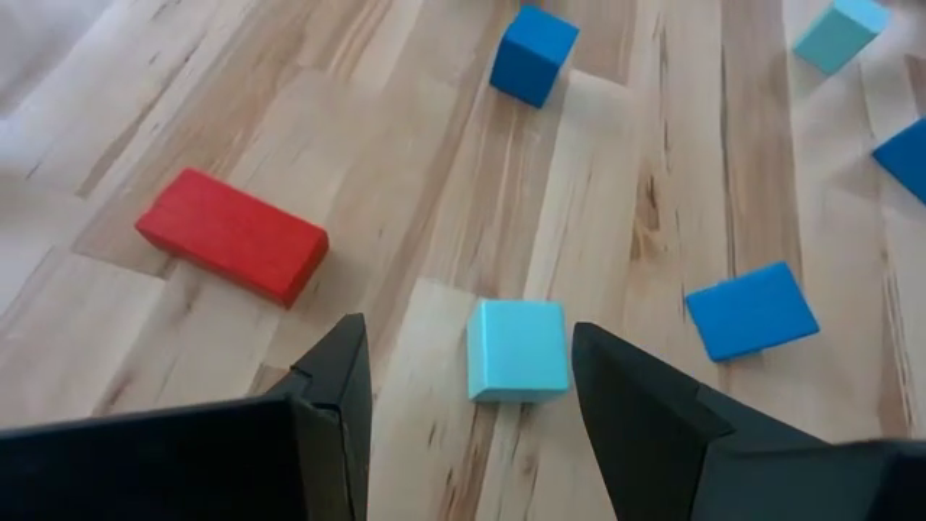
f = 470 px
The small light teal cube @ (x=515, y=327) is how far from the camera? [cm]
About 15.7 centimetres from the camera.
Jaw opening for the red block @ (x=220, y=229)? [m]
I'd say 0.031 metres.
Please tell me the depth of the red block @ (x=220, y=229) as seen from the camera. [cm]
Depth: 16.9 centimetres.
